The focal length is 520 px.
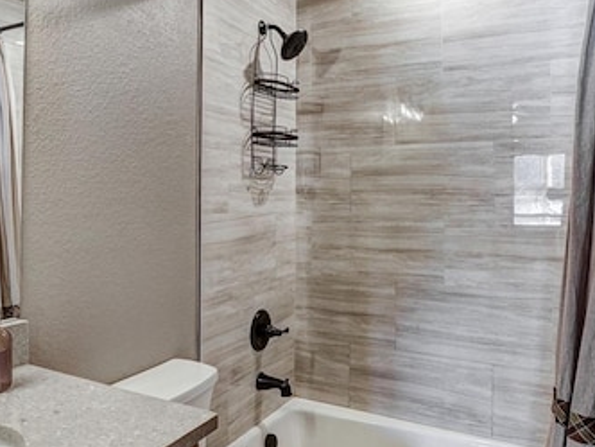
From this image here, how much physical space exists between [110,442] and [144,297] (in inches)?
34.3

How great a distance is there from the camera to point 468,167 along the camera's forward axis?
2361mm

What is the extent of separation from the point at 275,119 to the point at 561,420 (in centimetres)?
167

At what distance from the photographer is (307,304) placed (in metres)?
2.72

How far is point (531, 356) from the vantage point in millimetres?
2282

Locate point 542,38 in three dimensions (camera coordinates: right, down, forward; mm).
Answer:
(998, -767, 2218)

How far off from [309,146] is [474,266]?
979mm

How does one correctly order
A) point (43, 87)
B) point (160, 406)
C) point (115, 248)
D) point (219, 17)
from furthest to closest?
1. point (219, 17)
2. point (115, 248)
3. point (43, 87)
4. point (160, 406)

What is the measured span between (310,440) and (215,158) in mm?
1418

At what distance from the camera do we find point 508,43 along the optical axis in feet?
7.47

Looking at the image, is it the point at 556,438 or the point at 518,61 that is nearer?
the point at 556,438

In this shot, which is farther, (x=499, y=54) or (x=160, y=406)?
(x=499, y=54)

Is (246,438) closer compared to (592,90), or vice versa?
(592,90)

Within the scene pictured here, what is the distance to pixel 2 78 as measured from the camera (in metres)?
1.25

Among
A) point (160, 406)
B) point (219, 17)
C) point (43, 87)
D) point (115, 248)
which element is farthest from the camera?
point (219, 17)

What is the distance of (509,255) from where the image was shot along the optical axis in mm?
2306

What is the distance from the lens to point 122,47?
1.62 meters

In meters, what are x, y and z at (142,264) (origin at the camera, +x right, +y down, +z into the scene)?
(-0.54, 0.14, 1.74)

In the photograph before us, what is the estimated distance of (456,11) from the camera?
236 centimetres

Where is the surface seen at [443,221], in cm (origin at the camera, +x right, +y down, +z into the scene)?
(65, -1, 242)

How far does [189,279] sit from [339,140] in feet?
3.59

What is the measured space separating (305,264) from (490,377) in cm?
98

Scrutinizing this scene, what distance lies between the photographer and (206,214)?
2.06 metres
